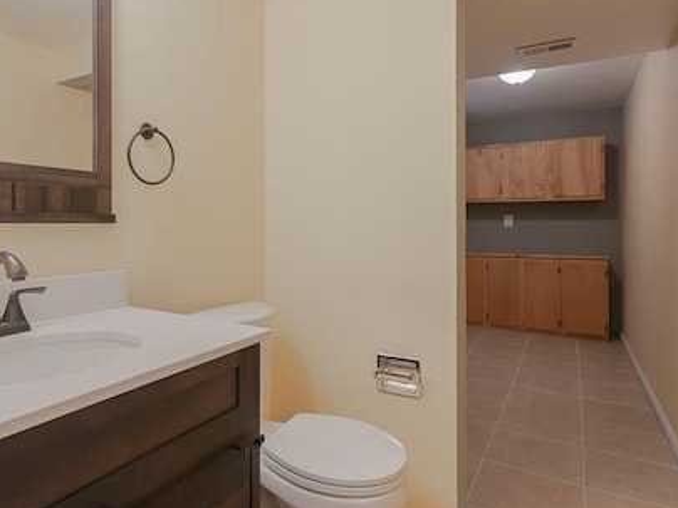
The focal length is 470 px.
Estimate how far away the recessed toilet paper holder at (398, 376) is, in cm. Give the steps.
Edges: (374, 376), (421, 376)
True size ~ 17.3 cm
Size in pixels = 421 - 374 = 47 px
Distance = focal length * true size / size in pixels = 470 * 17.3 / 47 = 173.0 cm
